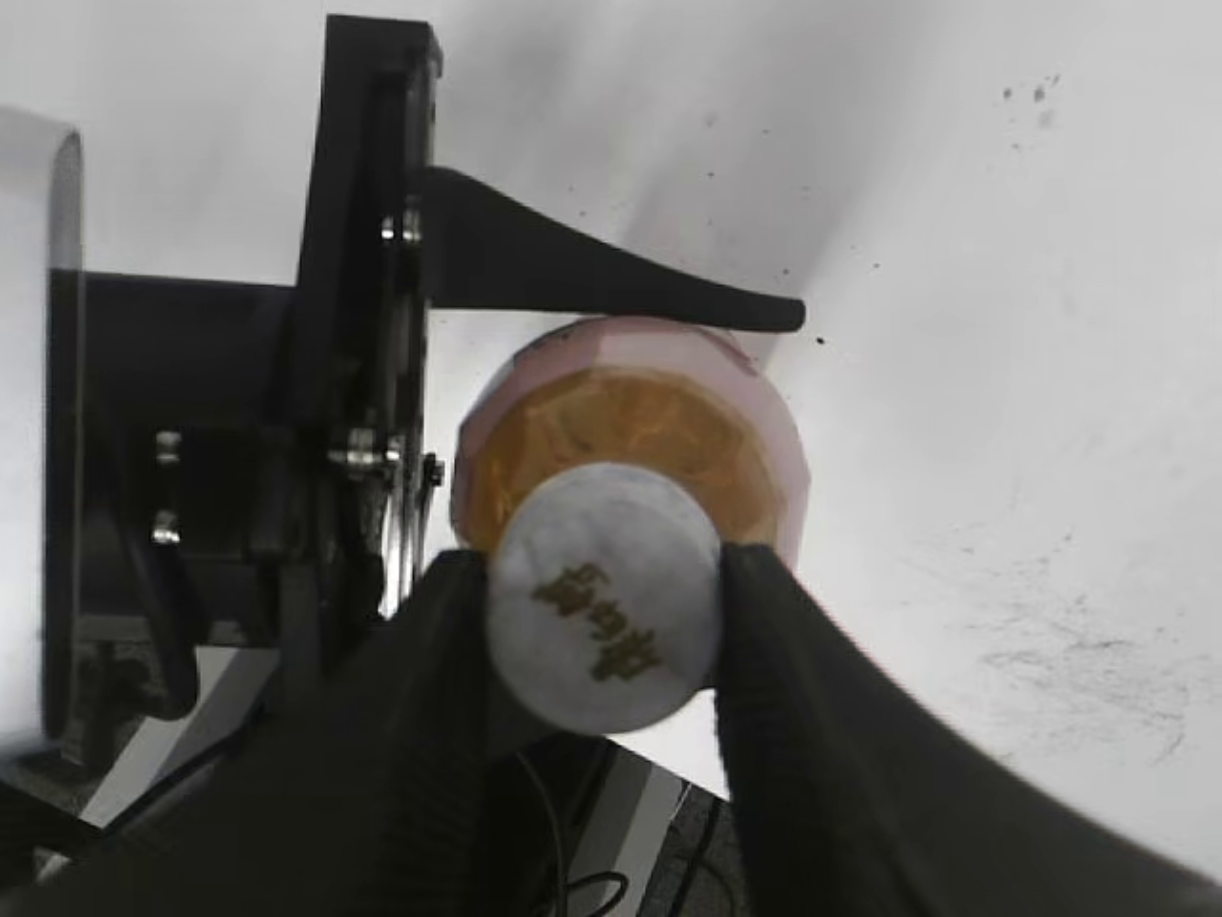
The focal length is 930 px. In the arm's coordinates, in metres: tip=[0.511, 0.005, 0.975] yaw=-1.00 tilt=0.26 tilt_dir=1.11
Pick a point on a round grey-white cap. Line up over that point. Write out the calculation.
Round grey-white cap: pixel (606, 598)
Spot straight below the gripper: (606, 619)
Error right in the image ≈ 0.001 m
Error up in the image ≈ 0.009 m
Image right, in the arm's axes = (cos(yaw), sin(yaw)) = (cos(-1.00), sin(-1.00)) = (0.540, -0.841)
Image up, in the arm's axes = (-sin(yaw), cos(yaw)) = (0.841, 0.540)
Move = error right × image right + error up × image up = 0.001 × (0.540, -0.841) + 0.009 × (0.841, 0.540) = (0.008, 0.004) m
Target = tip + move = (0.511, 0.005) + (0.008, 0.004) = (0.519, 0.009) m
Length of the move = √(0.008² + 0.004²) = 0.009 m
Lined up before the move (within 0.02 m)? 0.009 < 0.02, so yes
